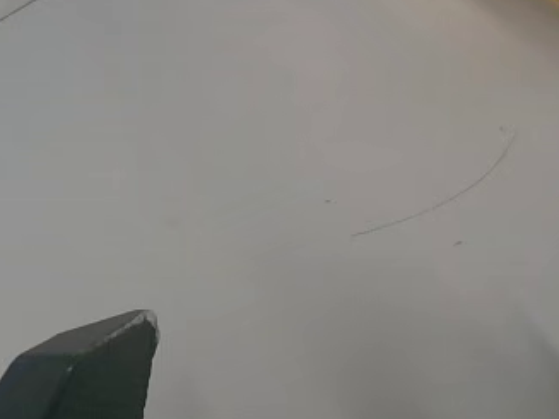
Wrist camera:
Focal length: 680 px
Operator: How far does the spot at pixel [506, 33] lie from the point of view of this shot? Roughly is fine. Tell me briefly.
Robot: Depth: 18 cm.
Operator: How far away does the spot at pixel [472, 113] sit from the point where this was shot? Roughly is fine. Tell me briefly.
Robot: Close to 17 cm.
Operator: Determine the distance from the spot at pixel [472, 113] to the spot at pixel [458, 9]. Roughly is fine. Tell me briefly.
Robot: Roughly 4 cm in a straight line.
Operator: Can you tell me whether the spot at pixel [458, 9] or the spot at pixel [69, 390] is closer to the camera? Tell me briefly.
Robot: That would be the spot at pixel [69, 390].
